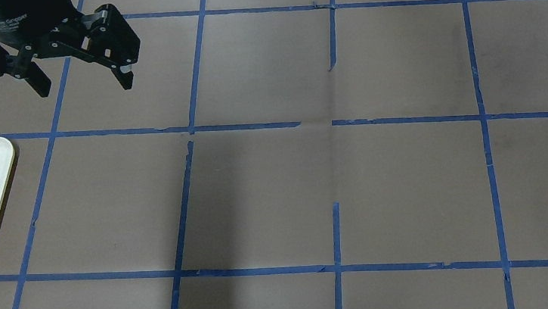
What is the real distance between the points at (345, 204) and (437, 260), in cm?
16.0
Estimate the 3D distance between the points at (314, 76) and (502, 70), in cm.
32.4
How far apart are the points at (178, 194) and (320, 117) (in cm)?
26.4
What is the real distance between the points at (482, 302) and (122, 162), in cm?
60.4
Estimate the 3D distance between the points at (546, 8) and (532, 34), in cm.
5.8
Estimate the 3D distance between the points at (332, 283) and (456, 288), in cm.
18.0
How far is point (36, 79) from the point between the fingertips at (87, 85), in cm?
4.9
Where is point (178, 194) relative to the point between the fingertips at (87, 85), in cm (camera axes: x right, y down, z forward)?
2.3, 15.1, 27.3
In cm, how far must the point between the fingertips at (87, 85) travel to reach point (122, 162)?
32.6
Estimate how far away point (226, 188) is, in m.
0.845
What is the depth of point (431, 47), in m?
0.935
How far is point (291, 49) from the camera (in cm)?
94.9
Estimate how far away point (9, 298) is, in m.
0.793
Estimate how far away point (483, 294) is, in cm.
76.2
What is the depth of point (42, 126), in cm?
91.0
